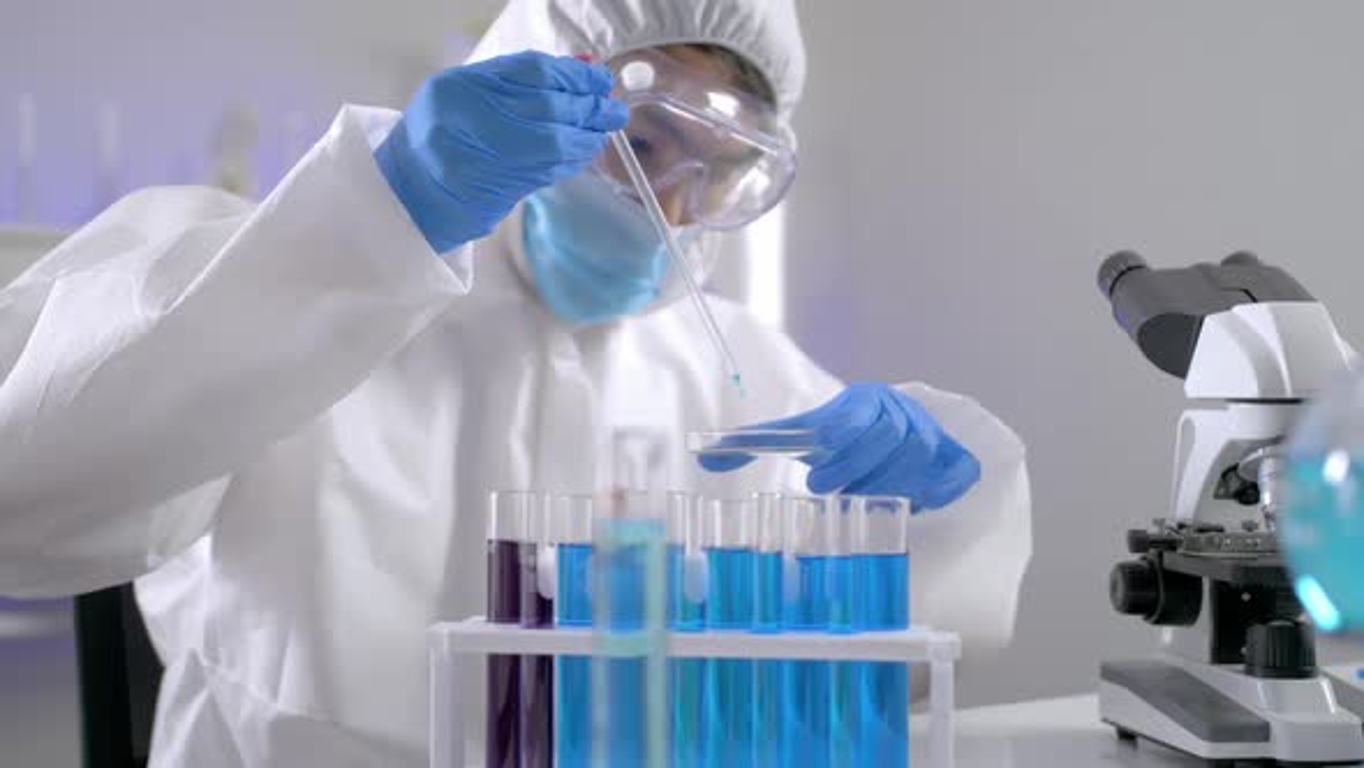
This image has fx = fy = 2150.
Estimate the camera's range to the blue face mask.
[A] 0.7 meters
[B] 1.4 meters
[B]
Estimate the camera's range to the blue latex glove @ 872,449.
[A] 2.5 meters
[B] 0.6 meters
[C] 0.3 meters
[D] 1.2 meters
[D]
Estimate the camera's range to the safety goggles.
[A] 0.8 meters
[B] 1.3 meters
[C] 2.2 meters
[B]
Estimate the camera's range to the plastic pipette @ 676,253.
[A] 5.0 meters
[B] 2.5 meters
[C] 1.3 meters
[C]
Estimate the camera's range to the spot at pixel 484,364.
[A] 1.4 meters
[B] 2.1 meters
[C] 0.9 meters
[A]
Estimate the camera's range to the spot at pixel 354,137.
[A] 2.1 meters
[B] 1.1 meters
[B]
